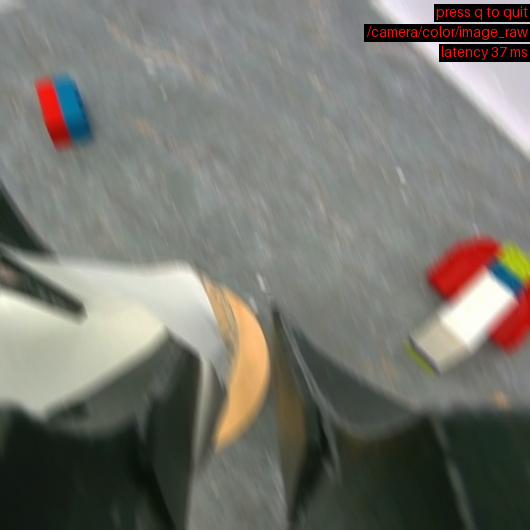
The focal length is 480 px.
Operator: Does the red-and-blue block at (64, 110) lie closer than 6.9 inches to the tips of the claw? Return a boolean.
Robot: false
